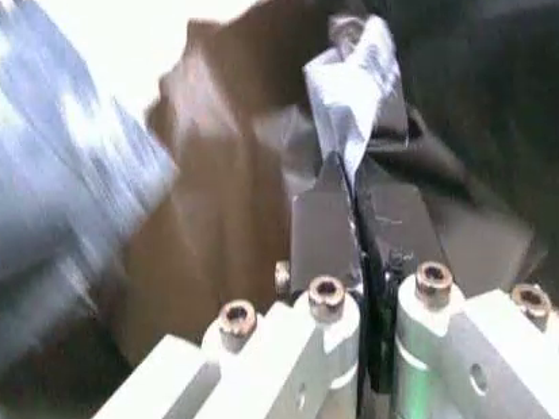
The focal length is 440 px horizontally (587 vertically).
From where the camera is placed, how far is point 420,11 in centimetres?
32.4

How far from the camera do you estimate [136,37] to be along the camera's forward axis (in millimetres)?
563

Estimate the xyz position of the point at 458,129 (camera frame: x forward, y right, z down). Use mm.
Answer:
(347, 144, -49)

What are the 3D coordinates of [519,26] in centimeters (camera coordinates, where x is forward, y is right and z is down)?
(29.6, 16.9, -9.6)

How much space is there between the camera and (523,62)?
0.304m

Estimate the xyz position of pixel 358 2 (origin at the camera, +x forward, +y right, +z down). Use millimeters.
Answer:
(348, 64, -126)

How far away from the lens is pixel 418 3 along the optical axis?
32.2 cm

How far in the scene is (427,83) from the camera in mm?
344

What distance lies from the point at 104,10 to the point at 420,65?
1.393 ft

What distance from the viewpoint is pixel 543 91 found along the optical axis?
30.6 cm

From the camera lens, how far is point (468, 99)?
33.4 cm

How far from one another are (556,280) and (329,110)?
322mm

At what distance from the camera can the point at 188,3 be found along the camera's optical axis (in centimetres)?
49.2

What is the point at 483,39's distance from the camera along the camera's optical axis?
31.0 cm
